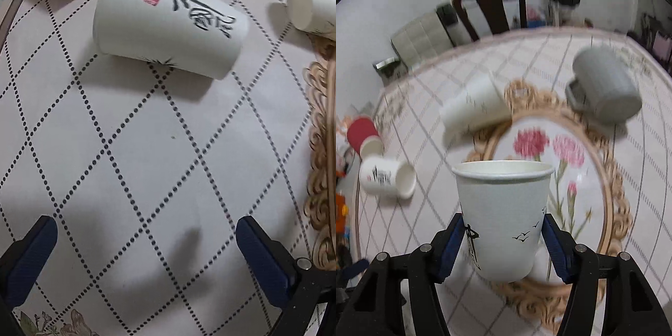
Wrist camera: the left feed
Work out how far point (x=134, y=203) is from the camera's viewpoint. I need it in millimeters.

approx. 152mm

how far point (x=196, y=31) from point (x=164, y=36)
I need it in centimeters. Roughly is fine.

approx. 2cm

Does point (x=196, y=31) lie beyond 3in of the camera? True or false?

true

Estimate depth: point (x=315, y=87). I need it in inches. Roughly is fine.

approx. 6in

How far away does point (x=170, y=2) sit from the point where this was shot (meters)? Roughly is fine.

approx. 0.09m

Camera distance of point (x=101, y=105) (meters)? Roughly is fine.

approx. 0.15m

